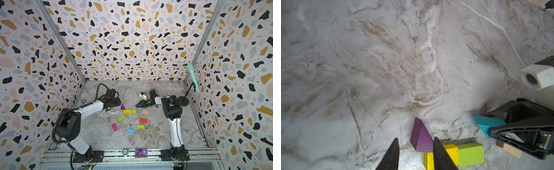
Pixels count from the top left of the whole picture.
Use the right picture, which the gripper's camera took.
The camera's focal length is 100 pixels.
Question: Which way is the purple wedge at (421,135) from the fingertips, left or right, and how far (inches)? Leave out the unit. Use signs: + is right.
Answer: 0.3

Question: Going 0.59 inches along the direction the fingers point: short of the purple wedge at (421,135) still?
Answer: yes

